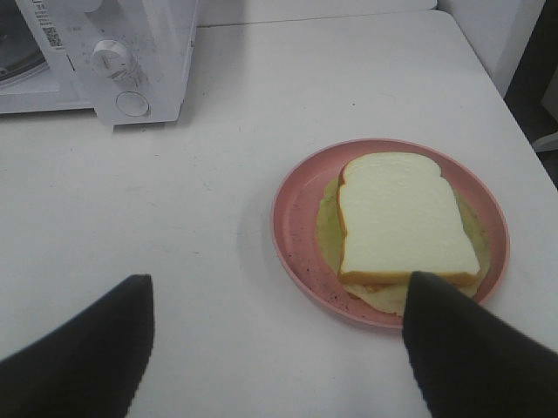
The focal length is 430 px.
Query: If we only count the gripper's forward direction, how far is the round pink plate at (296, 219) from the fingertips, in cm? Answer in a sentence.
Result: The axial distance from the jaws to the round pink plate at (296, 219) is 29.2 cm.
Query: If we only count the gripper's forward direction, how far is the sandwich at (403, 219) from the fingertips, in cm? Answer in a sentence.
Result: The axial distance from the jaws to the sandwich at (403, 219) is 23.4 cm.
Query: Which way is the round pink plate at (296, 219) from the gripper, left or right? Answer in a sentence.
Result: The side of the gripper that the round pink plate at (296, 219) is on is the right.
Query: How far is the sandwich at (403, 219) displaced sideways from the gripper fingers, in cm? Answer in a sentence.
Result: Compared with the fingertips, the sandwich at (403, 219) sits off to the side by 11.0 cm to the right.
